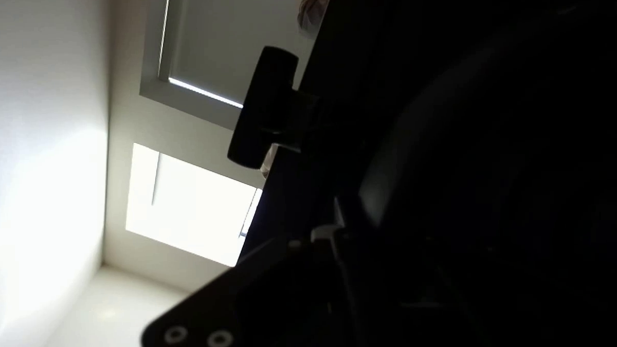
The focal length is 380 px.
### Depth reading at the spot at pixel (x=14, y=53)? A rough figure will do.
7 feet

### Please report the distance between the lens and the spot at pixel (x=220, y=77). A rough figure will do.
11 feet

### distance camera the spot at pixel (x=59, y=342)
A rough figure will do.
12 feet

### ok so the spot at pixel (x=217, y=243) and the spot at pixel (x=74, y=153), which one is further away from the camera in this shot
the spot at pixel (x=217, y=243)

